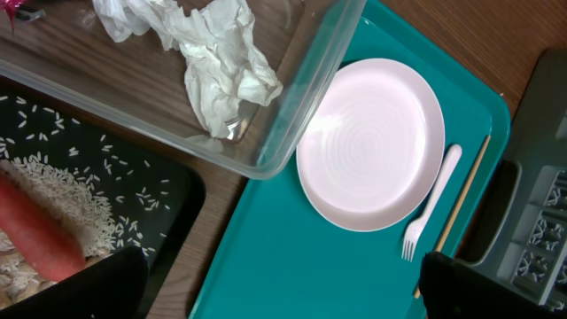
Comparing the surface at x=252, y=140 with the surface at x=136, y=13, the nearer to the camera is the surface at x=136, y=13.
Of the two, the surface at x=300, y=213 and the surface at x=223, y=34, the one nearest the camera is the surface at x=223, y=34.
For the surface at x=136, y=115 versus the surface at x=340, y=24, the deeper object is the surface at x=136, y=115.
Measured point to point, the surface at x=252, y=140 and the surface at x=136, y=13 are 14.0cm apart.
A straight line from the surface at x=136, y=115 to the surface at x=340, y=24 would be 17.9cm long.
From the viewpoint of this photo, the surface at x=303, y=85 is 21.6cm away.
